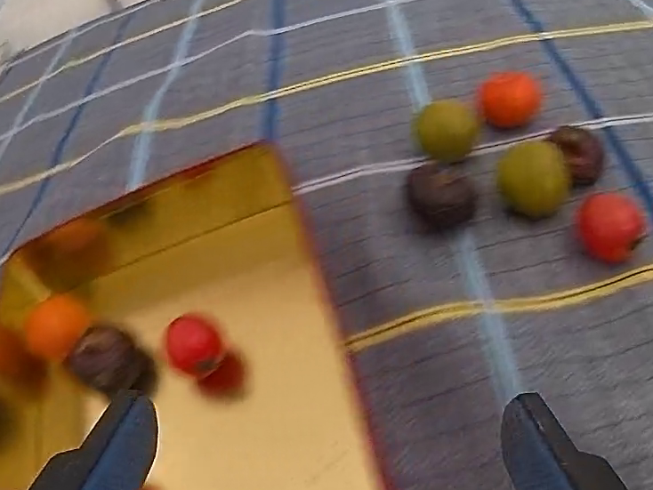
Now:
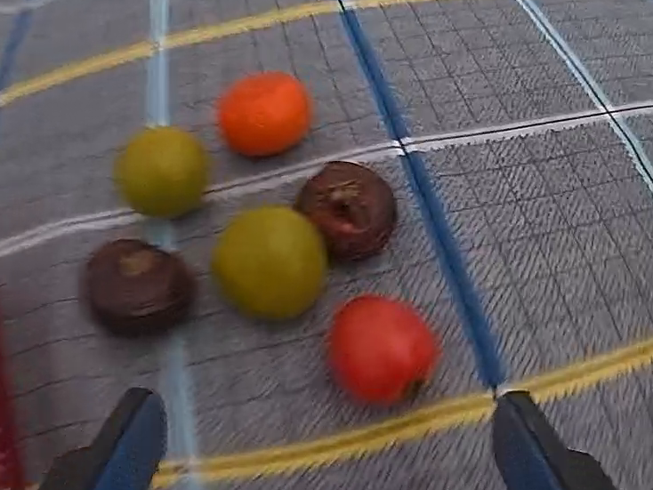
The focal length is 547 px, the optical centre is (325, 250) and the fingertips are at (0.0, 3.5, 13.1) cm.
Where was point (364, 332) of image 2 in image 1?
[602, 213]
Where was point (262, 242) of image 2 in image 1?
[529, 163]
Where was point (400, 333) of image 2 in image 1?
[626, 211]
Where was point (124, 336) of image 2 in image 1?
[424, 234]
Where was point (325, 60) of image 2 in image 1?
[538, 70]
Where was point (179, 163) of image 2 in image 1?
[460, 122]
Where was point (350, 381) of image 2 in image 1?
[595, 246]
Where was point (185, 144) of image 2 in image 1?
[463, 111]
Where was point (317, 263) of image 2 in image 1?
[562, 180]
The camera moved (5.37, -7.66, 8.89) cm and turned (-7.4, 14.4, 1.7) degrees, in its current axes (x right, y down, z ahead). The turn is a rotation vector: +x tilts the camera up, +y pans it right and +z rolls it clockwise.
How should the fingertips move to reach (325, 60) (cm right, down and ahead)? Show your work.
Same point in image 1: (538, 70)
Lens distortion: too large to triangulate
Depth ~ 25.6 cm
Right of the camera ~ 0.0 cm
Down from the camera ~ -9.3 cm
Offset = (right, down, depth) - fingertips = (0.0, -9.3, 25.6) - (0.0, 3.5, 13.1) = (0.0, -12.8, 12.5) cm
Between the fingers? no
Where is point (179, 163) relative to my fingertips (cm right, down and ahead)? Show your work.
Same point in image 1: (460, 122)
Lens distortion: too large to triangulate
Depth ~ 19.3 cm
Right of the camera ~ -5.3 cm
Down from the camera ~ -3.2 cm
Offset = (right, down, depth) - fingertips = (-5.3, -3.2, 19.3) - (0.0, 3.5, 13.1) = (-5.3, -6.7, 6.2) cm
Between the fingers? no
